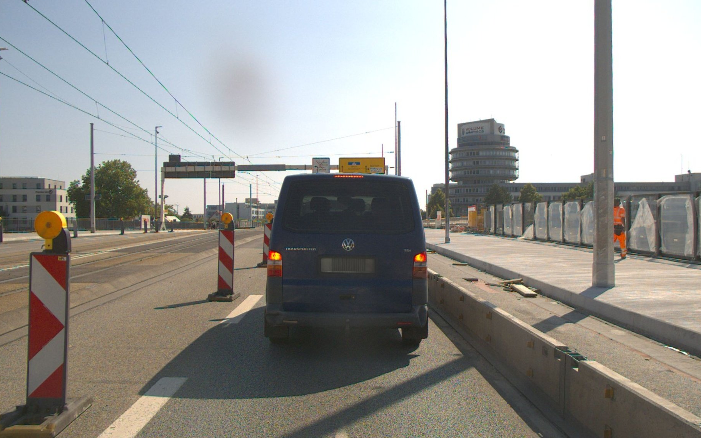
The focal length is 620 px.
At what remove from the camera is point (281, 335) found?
704 cm

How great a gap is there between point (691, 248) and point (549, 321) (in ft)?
33.2

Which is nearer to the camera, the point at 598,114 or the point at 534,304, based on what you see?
the point at 534,304

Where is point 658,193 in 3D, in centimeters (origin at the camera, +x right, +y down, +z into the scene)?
(935, -74, 1882)

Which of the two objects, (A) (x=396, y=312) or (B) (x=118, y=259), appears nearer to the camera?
(A) (x=396, y=312)

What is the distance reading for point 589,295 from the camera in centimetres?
1111

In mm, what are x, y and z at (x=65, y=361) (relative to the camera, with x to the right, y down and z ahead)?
(-2105, 1004, 4599)

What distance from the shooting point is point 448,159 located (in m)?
30.2

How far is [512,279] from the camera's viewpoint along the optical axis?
14.7 metres

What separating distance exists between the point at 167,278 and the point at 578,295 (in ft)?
29.2

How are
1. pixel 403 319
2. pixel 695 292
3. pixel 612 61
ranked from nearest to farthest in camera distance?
pixel 403 319
pixel 695 292
pixel 612 61

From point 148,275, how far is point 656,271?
1158 cm

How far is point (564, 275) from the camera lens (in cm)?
1415

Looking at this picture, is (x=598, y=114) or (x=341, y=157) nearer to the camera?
(x=598, y=114)

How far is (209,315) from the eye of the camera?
30.6ft

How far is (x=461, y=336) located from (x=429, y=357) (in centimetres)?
136

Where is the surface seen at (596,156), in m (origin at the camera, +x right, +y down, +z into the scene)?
(4.79, -1.16, 12.06)

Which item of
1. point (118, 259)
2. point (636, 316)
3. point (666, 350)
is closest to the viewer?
point (666, 350)

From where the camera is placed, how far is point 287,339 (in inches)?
289

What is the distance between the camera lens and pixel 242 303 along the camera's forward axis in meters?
10.7

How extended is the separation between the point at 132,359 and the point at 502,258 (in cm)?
1466

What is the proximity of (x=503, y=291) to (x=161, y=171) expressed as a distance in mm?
71459

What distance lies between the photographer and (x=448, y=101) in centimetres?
3029
